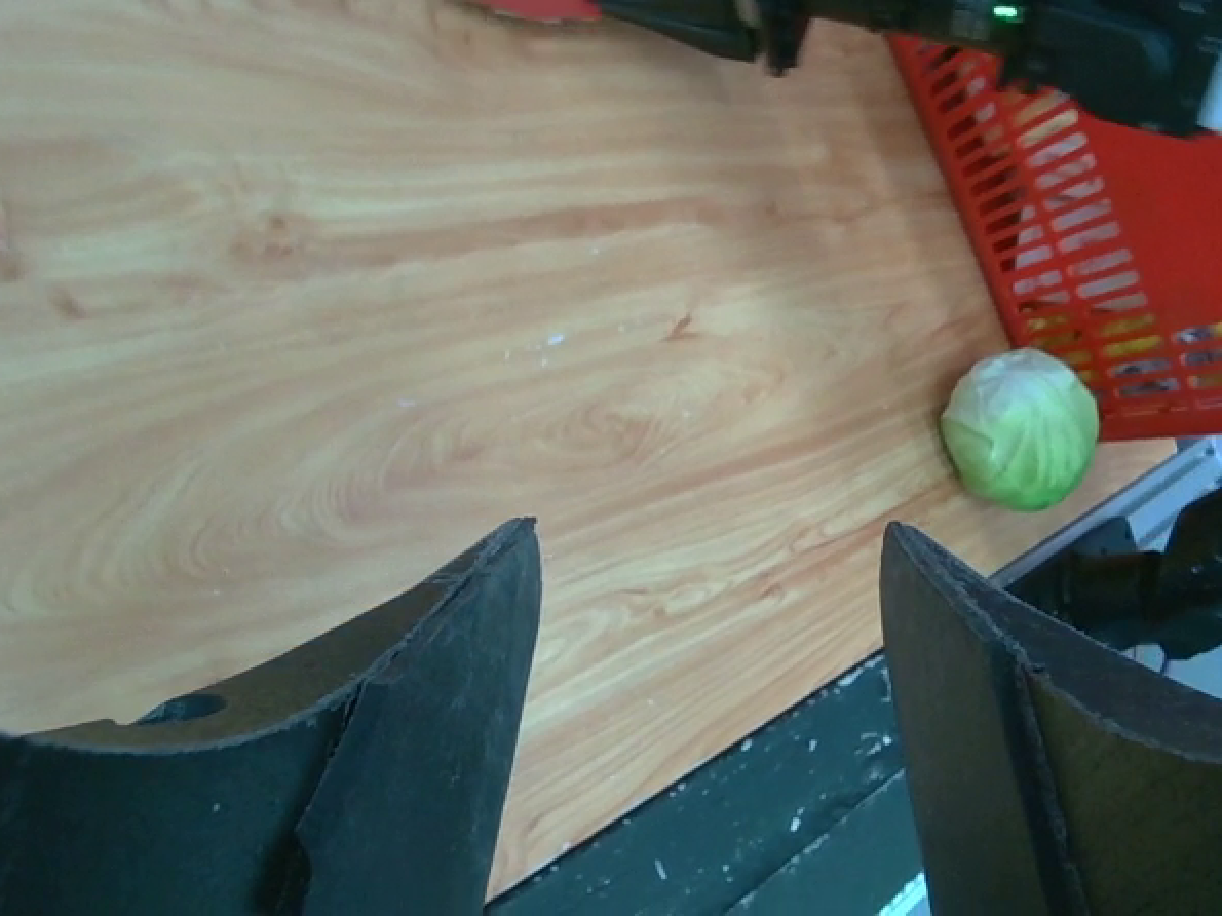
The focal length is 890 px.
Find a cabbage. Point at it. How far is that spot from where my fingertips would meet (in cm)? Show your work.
Where the fingertips would meet: pixel (707, 536), depth ≈ 14.9 cm
Cabbage: pixel (1023, 413), depth ≈ 52.4 cm
Forward = object depth - fingertip depth = 52.4 - 14.9 = 37.5 cm
Right of the fingertips ≈ 18.3 cm
Down from the fingertips ≈ -2.8 cm
Total distance = sqrt(forward^2 + right^2 + down^2) = sqrt(37.5^2 + 18.3^2 + (-2.8)^2) = 41.8 cm
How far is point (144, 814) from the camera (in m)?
0.048
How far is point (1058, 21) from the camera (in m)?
0.353
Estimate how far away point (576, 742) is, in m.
0.384
